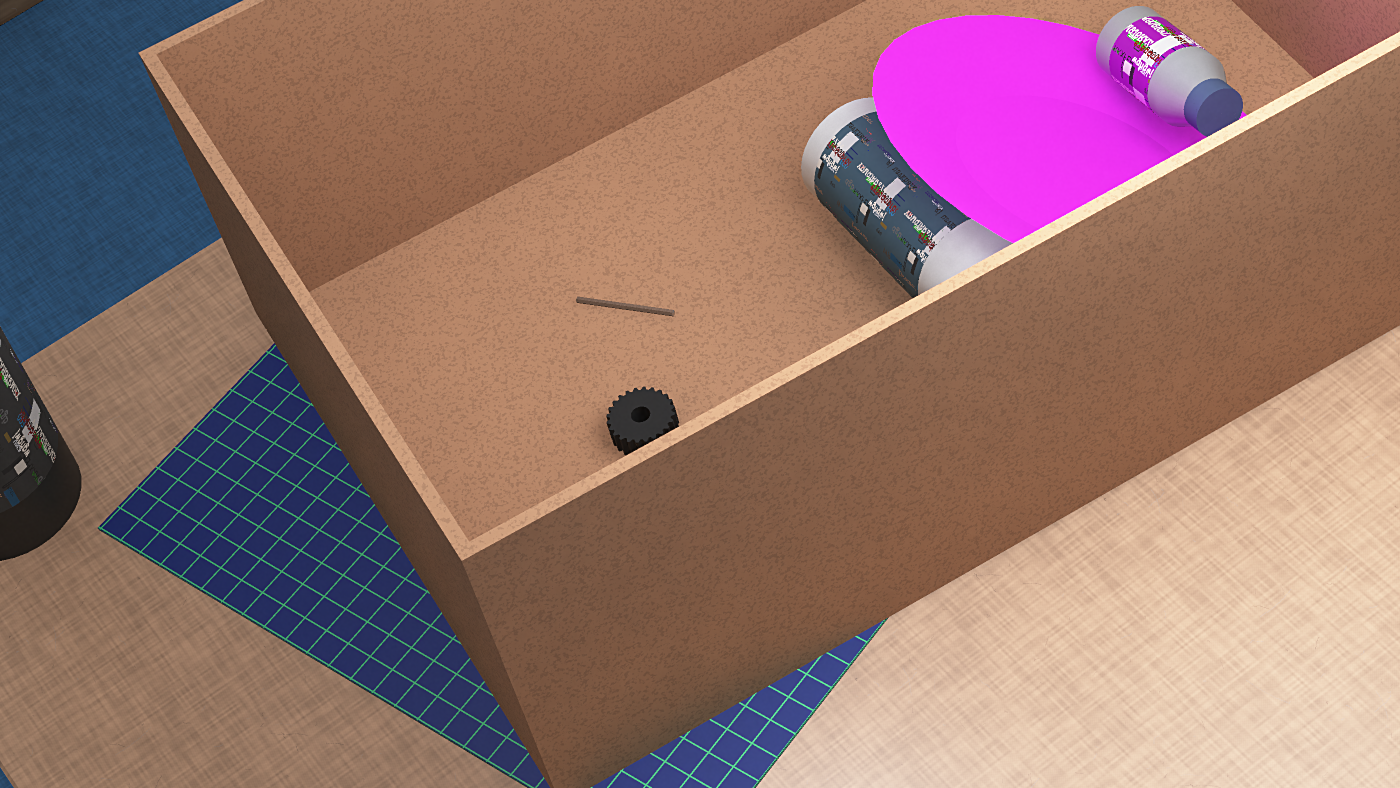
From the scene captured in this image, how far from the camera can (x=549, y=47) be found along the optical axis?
165.9cm

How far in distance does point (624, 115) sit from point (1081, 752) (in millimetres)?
516

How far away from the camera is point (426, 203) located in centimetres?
169.4

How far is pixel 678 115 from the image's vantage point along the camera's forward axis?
173.2 cm

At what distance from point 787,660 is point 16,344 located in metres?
1.429

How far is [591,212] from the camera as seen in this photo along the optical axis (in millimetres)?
1695

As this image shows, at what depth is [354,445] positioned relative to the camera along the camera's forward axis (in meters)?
1.514

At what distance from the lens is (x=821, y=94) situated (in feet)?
5.654

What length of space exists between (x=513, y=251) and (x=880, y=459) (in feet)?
1.222

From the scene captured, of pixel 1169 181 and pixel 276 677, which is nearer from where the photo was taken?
pixel 1169 181

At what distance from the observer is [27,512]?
1.594 meters

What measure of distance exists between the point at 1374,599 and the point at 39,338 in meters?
1.592

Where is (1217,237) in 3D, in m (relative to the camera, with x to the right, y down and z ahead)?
(0.254, -0.077, 1.410)

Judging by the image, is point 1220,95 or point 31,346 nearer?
point 1220,95

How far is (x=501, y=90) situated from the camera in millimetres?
1663

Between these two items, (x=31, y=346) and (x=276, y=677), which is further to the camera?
(x=31, y=346)

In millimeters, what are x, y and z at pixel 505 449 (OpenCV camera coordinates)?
(-108, 31, 1597)
